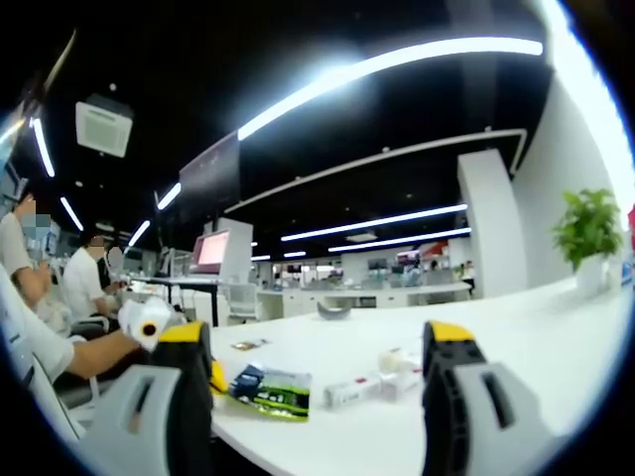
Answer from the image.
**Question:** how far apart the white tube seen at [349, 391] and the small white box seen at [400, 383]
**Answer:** 2.7 in

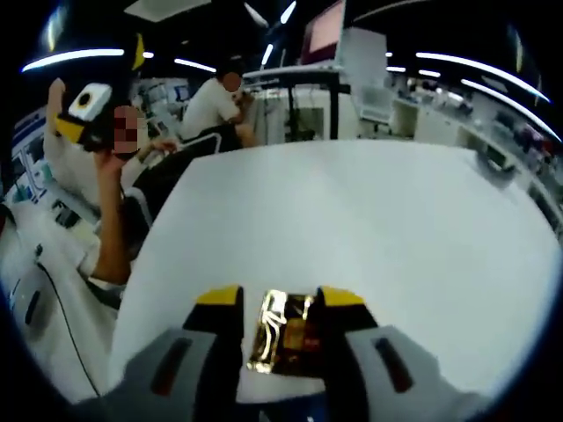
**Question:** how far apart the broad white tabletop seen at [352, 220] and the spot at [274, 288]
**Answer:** 4.4 in

